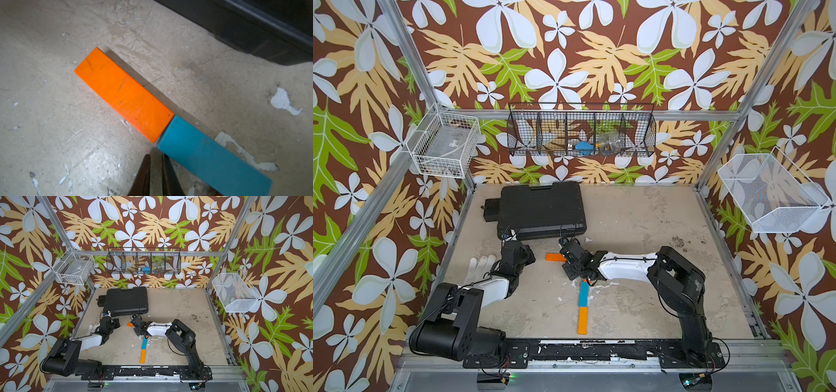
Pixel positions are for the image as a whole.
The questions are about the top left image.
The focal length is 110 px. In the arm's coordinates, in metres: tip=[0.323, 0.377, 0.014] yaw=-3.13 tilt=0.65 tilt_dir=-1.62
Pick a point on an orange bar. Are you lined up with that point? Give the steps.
Orange bar: pixel (123, 95)
Where the gripper would land if lowered vertically: (156, 159)
Gap right in the picture ≈ -0.028 m
Gap up in the picture ≈ 0.051 m
Picture right, in the arm's axes = (cos(yaw), sin(yaw)) = (cos(-3.13), sin(-3.13)) = (-1.000, -0.012)
Picture up, in the arm's axes = (-sin(yaw), cos(yaw)) = (0.012, -1.000)
Move = gap right * picture right + gap up * picture up = -0.028 * (-1.000, -0.012) + 0.051 * (0.012, -1.000) = (0.029, -0.051) m
New position = tip + move = (0.323, 0.377) + (0.029, -0.051) = (0.352, 0.326) m
Distance to move = sqrt(0.029^2 + (-0.051)^2) = 0.059 m
Lined up (within 0.02 m)? 0.059 >= 0.02, so no
